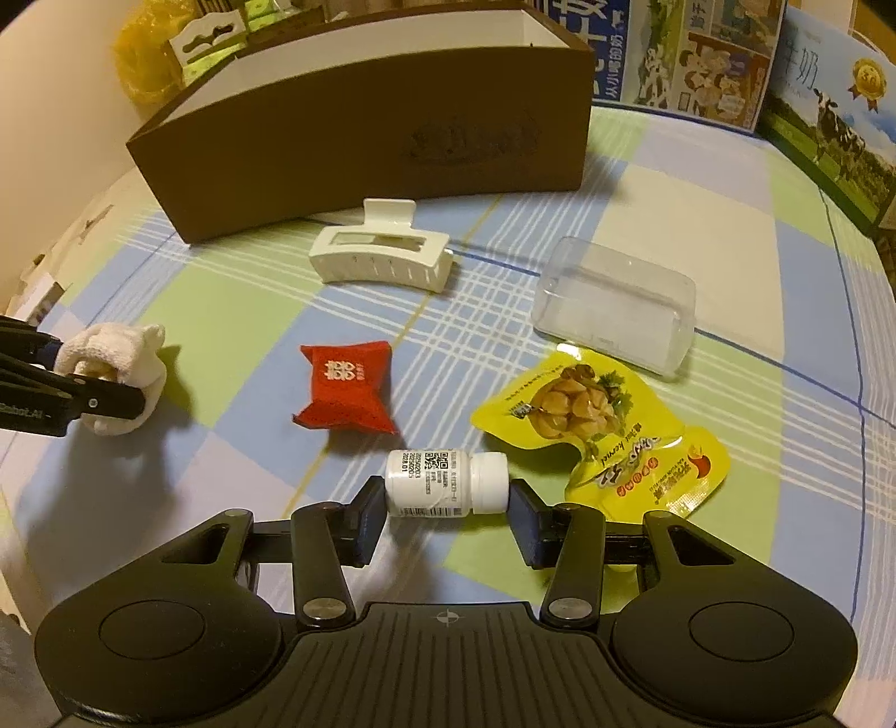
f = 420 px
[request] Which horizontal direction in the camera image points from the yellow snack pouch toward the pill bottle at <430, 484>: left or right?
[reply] Left.
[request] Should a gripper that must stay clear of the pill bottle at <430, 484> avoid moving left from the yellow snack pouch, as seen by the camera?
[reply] Yes.
